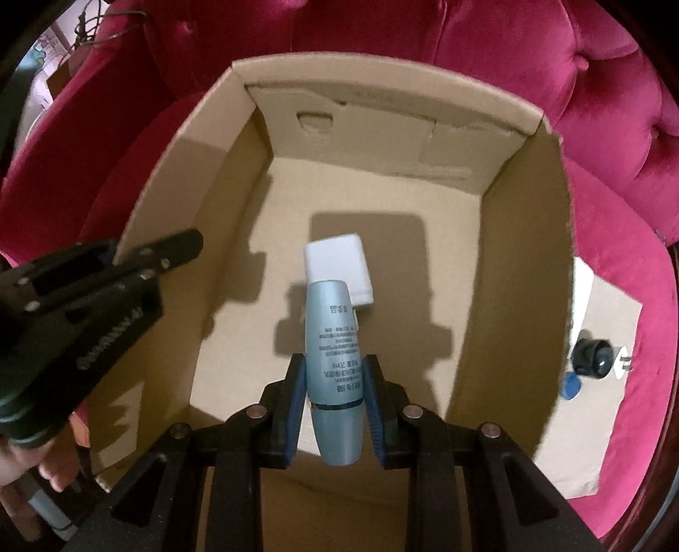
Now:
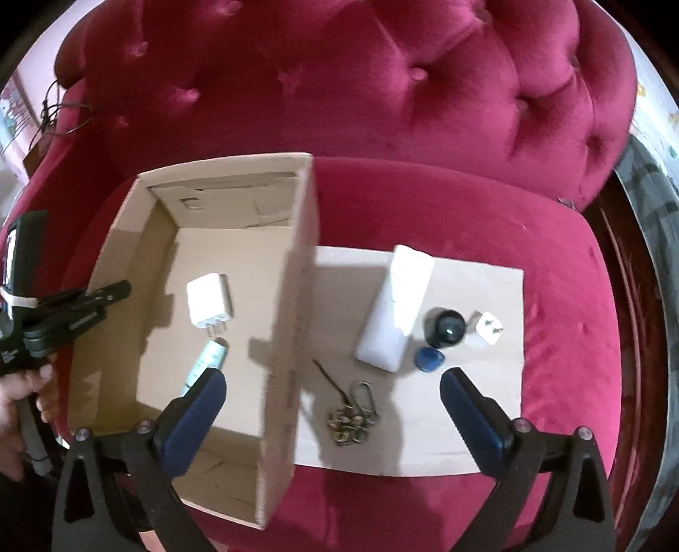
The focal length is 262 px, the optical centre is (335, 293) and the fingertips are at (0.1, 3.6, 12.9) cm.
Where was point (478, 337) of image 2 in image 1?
[612, 371]
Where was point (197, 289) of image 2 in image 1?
[326, 254]
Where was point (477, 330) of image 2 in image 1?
[613, 363]
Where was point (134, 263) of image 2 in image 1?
[209, 200]
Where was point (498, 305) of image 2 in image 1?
[620, 335]
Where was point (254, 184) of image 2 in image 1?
[442, 119]
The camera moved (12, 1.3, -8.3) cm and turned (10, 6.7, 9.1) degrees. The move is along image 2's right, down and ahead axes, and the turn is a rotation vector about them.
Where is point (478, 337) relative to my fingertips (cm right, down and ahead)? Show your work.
In image 1: (612, 371)
Lens distortion: too large to triangulate
Estimated depth ≈ 24.3 cm
Right of the camera ≈ 15.1 cm
Down from the camera ≈ 4.6 cm
Offset = (right, down, depth) − fingertips = (15.1, 4.6, 24.3) − (0.1, 3.6, 12.9) = (15.0, 1.0, 11.4) cm
Is that point where the fingertips would close? no
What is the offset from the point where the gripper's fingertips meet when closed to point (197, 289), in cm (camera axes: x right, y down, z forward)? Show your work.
In image 1: (326, 254)
Lens distortion: too large to triangulate
Estimated depth ≈ 26.1 cm
Right of the camera ≈ -15.2 cm
Down from the camera ≈ -0.5 cm
Offset = (right, down, depth) − fingertips = (-15.2, -0.5, 26.1) − (0.1, 3.6, 12.9) = (-15.3, -4.1, 13.2) cm
Is that point where the fingertips would close? no
